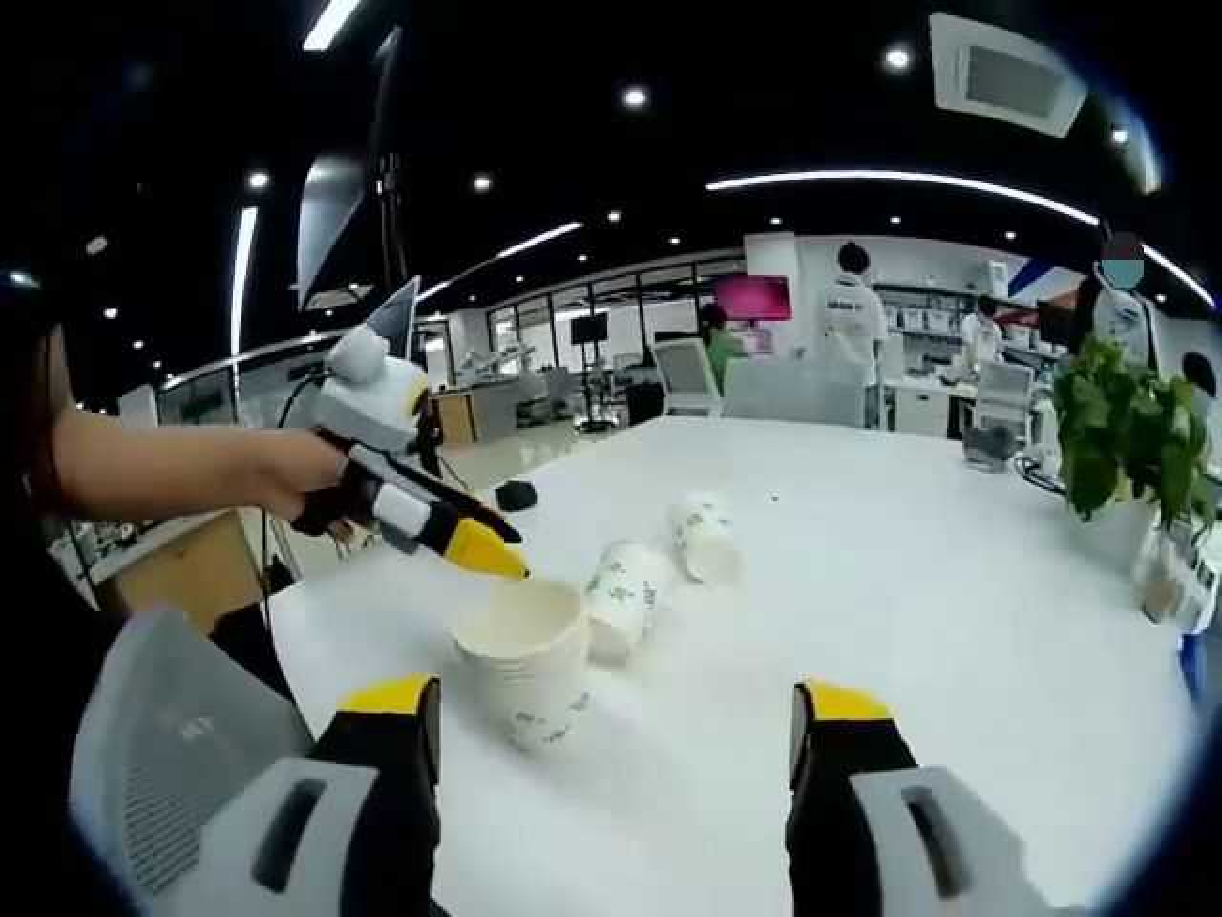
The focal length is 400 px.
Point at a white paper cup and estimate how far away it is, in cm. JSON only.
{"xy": [701, 533], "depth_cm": 38.3}
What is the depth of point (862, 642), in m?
0.269
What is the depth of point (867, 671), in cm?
24.0
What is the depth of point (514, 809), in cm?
17.7
